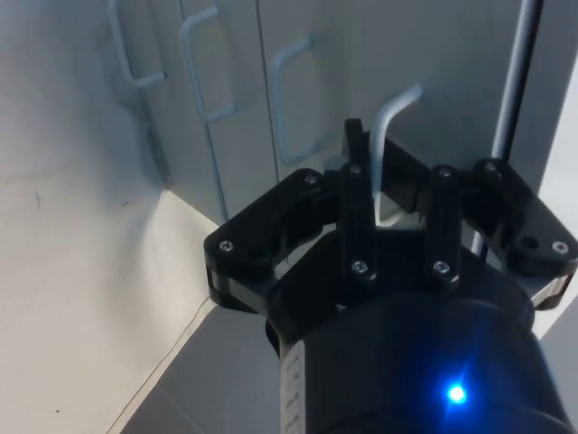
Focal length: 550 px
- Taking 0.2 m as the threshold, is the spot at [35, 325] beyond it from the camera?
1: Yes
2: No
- 1: Yes
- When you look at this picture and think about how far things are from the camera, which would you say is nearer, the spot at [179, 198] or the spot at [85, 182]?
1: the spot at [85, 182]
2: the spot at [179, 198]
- 1: the spot at [85, 182]
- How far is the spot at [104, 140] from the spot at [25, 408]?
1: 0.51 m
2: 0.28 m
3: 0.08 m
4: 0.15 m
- 2: 0.28 m
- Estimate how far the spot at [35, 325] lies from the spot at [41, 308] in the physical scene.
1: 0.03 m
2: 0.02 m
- 2: 0.02 m
